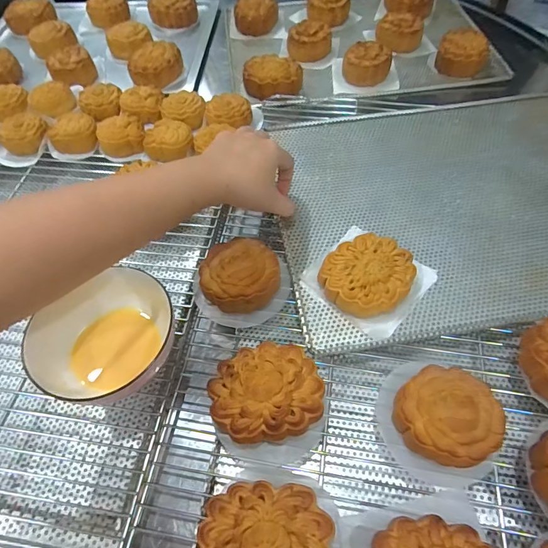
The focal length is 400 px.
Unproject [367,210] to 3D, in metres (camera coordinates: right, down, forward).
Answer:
(0.106, -0.072, 0.452)

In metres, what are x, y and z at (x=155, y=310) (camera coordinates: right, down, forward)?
(-0.108, 0.033, 0.363)

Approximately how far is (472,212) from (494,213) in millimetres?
24

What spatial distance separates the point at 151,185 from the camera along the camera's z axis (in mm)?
280

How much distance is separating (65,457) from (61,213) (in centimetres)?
22.7

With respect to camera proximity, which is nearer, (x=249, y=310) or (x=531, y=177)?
(x=249, y=310)

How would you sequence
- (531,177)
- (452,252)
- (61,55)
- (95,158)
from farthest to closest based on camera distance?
1. (61,55)
2. (95,158)
3. (531,177)
4. (452,252)

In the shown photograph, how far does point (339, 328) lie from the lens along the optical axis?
14.62 inches

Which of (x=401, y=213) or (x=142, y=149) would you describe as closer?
(x=401, y=213)

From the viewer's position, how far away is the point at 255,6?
706 millimetres

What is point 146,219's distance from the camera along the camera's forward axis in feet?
0.921

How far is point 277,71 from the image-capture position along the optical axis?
0.589 metres

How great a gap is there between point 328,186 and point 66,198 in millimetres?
301

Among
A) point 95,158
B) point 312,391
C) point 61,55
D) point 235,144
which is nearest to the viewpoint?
point 312,391

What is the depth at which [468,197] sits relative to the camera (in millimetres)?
461

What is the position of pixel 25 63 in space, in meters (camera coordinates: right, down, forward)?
(-0.480, -0.407, 0.767)

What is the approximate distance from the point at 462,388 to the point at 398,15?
64.9 centimetres

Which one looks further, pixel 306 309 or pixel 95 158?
pixel 95 158

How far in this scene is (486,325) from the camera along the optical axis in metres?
0.364

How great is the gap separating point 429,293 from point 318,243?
122 millimetres

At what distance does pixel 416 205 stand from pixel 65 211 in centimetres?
36.1

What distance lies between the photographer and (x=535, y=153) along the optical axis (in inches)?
19.48

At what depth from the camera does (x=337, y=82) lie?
64.1 cm
